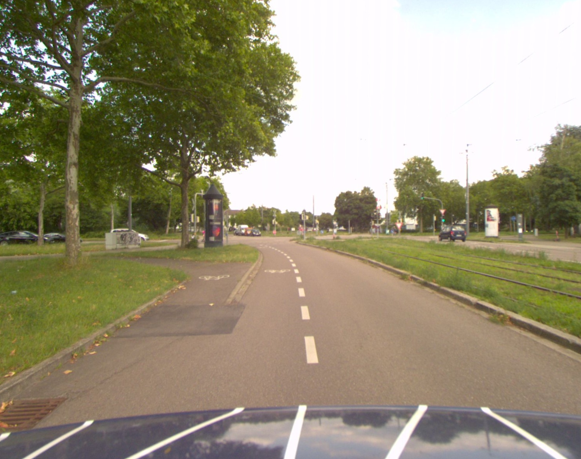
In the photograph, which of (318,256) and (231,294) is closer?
(231,294)

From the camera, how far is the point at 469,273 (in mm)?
11946

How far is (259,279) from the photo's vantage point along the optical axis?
37.3 ft

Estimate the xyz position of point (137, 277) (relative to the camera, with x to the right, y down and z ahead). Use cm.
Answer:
(-447, 141, 1061)

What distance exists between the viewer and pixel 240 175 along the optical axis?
20409 millimetres

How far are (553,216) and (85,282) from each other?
40.6 m

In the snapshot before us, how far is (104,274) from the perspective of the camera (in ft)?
36.4

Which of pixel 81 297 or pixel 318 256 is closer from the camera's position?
pixel 81 297

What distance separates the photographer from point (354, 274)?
11891 millimetres

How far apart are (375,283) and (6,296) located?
8.60 meters

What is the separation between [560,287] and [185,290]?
32.5ft

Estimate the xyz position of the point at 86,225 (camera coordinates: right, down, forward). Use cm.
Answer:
(-3251, -51, 5819)

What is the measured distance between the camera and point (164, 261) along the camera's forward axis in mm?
16565

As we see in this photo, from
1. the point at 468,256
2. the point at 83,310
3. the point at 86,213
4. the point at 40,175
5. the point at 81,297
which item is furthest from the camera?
the point at 86,213

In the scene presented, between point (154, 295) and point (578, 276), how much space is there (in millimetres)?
12348

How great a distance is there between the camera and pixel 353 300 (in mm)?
7919

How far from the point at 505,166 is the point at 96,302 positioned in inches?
2818

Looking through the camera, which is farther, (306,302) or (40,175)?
(40,175)

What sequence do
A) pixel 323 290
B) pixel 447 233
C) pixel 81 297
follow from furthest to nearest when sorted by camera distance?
pixel 447 233
pixel 323 290
pixel 81 297

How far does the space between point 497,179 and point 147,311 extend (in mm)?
70405

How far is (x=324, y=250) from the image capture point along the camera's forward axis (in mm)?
23823

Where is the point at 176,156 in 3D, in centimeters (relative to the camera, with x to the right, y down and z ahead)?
(-717, -462, 2284)

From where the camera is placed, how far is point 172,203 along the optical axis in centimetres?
5983
